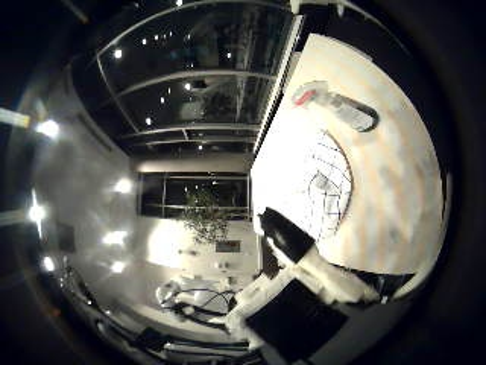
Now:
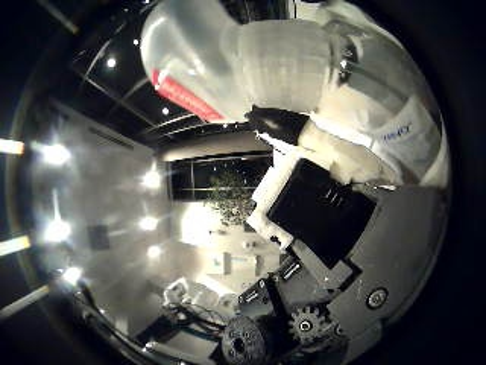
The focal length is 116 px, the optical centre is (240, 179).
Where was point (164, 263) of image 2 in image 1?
[128, 282]
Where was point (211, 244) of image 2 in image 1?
[180, 265]
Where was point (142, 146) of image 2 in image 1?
[119, 151]
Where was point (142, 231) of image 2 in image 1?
[107, 243]
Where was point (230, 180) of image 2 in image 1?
[205, 198]
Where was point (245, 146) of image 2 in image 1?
[221, 167]
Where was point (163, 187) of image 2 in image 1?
[132, 199]
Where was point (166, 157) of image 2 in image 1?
[140, 168]
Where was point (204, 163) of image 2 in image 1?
[177, 180]
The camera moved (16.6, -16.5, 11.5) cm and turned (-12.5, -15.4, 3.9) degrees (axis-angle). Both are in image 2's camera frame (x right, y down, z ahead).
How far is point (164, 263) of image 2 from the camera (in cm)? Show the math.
In image 1: (128, 282)
Lens distortion: too large to triangulate
Depth by eye: about 325.5 cm
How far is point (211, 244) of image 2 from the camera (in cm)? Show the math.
In image 1: (180, 265)
Lens distortion: too large to triangulate
Depth by eye: about 354.7 cm
